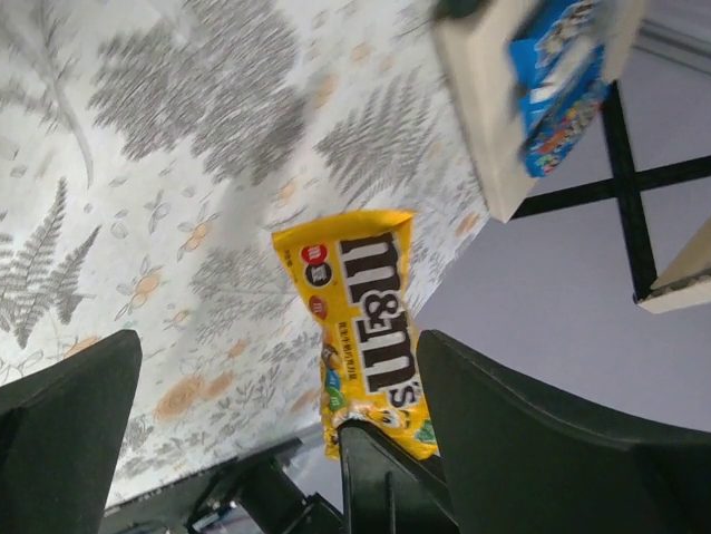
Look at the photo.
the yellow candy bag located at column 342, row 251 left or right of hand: right
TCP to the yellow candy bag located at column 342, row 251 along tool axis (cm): 6.2
